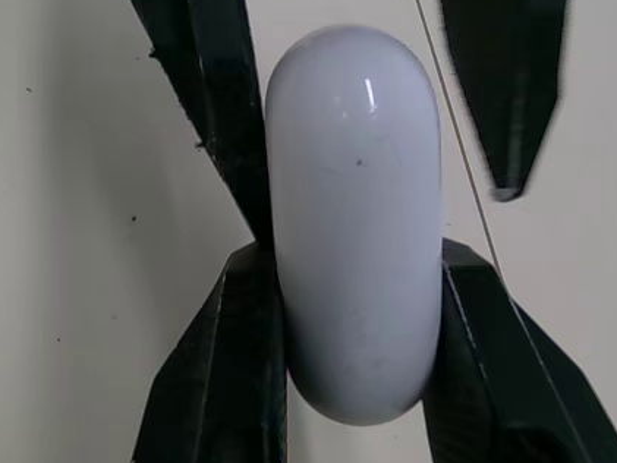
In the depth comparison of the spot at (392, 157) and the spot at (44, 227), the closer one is the spot at (392, 157).
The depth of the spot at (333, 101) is 0.064 meters.
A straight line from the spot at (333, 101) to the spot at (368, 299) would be 0.023 meters long.
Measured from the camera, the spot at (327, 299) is 0.068 meters away.
